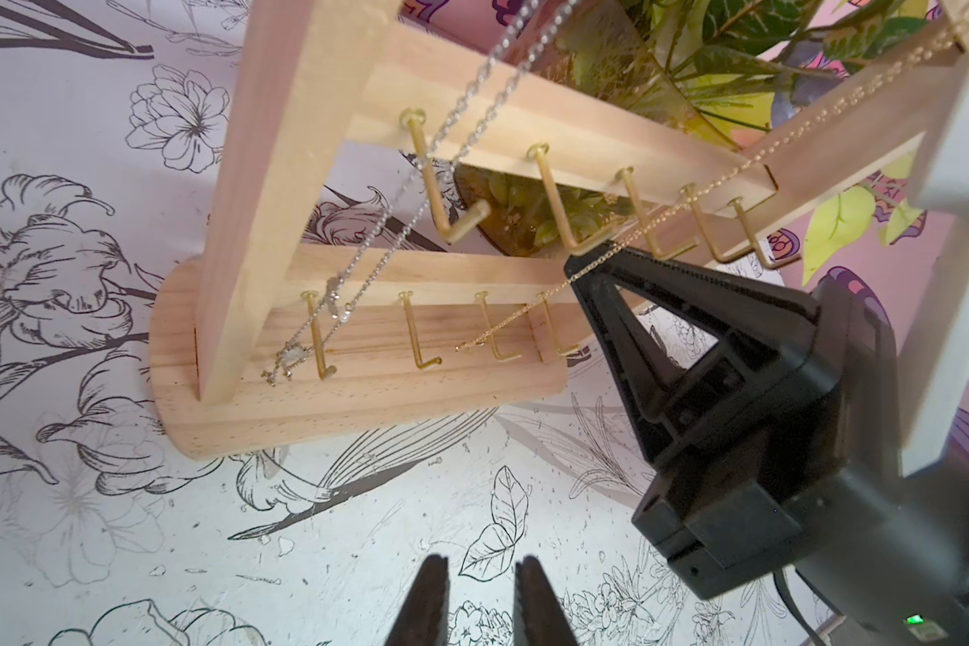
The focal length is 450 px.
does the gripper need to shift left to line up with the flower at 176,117 Yes.
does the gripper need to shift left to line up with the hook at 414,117 Yes.
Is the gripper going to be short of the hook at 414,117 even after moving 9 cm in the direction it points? No.
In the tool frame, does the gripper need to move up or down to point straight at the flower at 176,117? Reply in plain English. For pointing at the flower at 176,117, the required vertical shift in gripper coordinates is up.
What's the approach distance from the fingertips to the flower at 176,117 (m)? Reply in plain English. In the gripper's forward direction, the gap from the tips to the flower at 176,117 measures 0.209 m.
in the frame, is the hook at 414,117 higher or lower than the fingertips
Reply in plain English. In the frame, the hook at 414,117 appears higher than the fingertips.
